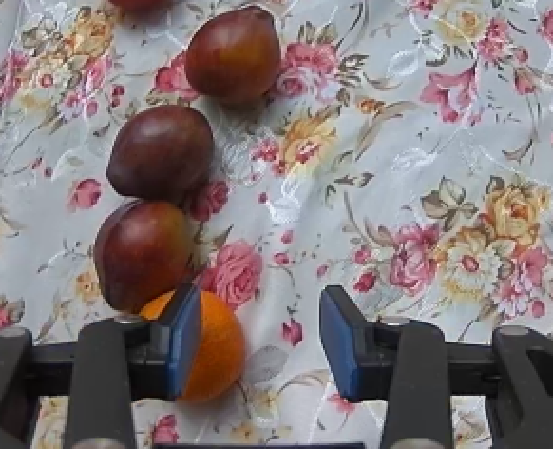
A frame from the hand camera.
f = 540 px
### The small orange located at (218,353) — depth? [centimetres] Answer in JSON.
{"estimate_cm": 17.1}

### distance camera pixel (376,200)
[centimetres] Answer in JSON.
{"estimate_cm": 20.3}

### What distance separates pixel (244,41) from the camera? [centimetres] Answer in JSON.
{"estimate_cm": 18.6}

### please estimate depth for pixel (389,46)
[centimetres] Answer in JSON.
{"estimate_cm": 21.1}

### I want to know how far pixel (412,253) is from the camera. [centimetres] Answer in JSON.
{"estimate_cm": 19.9}

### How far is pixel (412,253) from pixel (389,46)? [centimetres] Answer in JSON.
{"estimate_cm": 8.5}

